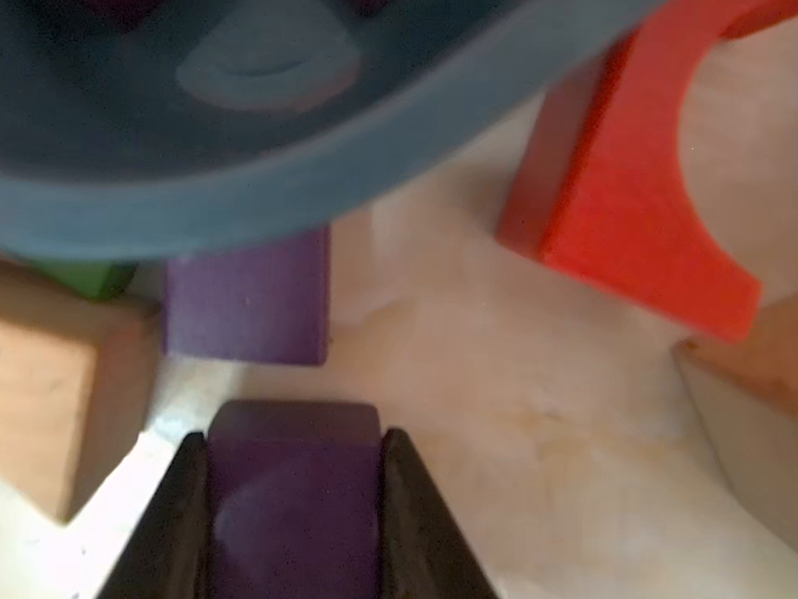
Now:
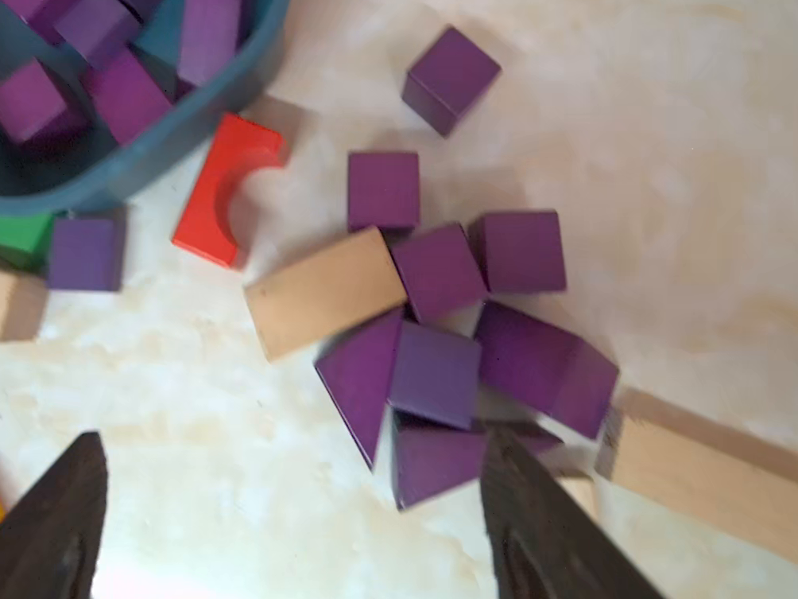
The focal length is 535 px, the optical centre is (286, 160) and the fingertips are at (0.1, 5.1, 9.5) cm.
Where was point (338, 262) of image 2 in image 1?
out of view
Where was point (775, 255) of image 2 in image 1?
out of view
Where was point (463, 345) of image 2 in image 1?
out of view
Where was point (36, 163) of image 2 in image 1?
[102, 37]
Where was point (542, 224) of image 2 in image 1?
out of view
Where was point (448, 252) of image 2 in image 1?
out of view
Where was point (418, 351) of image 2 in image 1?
out of view
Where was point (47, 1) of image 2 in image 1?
out of view
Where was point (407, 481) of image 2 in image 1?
out of view
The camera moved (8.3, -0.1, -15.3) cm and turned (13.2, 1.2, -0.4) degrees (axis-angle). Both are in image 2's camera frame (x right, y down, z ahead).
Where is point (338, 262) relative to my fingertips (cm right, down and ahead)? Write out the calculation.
Same point in image 1: out of view, so can't triangulate
Depth by eye ≈ 21.4 cm
Right of the camera ≈ 2.1 cm
Down from the camera ≈ 3.8 cm
Offset = (right, down, depth) - fingertips = (2.1, 3.8, 21.4) - (0.1, 5.1, 9.5) = (2.0, -1.3, 11.9) cm
Between the fingers? no
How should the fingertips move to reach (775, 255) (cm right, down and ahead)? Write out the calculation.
Same point in image 1: out of view, so can't triangulate
Depth by eye ≈ 22.7 cm
Right of the camera ≈ 20.8 cm
Down from the camera ≈ 3.8 cm
Offset = (right, down, depth) - fingertips = (20.8, 3.8, 22.7) - (0.1, 5.1, 9.5) = (20.7, -1.3, 13.2) cm
Between the fingers? no
